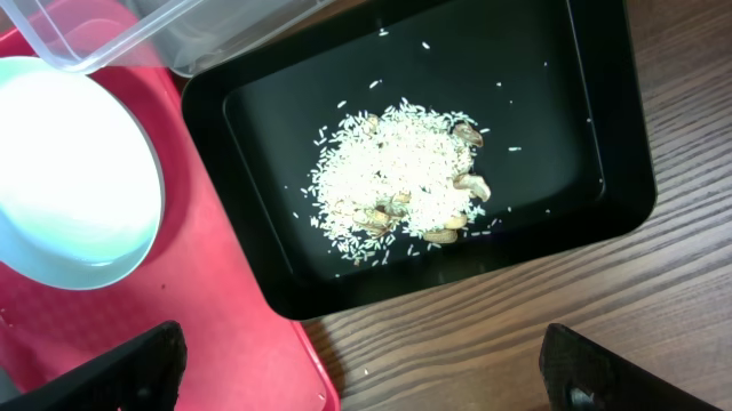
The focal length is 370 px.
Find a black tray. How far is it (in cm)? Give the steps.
Pixel: (572, 136)
Edge pixels: (218, 192), (637, 81)
Size in pixels = sqrt((637 - 218)^2 + (192 - 81)^2) = 433 px
Real size: about 27.3 cm
Depth = focal length * real size / size in pixels = 370 * 27.3 / 433 = 23.3 cm
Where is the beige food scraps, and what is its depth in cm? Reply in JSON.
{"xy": [399, 182], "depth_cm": 27.3}
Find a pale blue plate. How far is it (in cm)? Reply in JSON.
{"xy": [69, 182], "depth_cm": 30.4}
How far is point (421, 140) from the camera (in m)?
0.27
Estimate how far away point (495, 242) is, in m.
0.28
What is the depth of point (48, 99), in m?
0.28
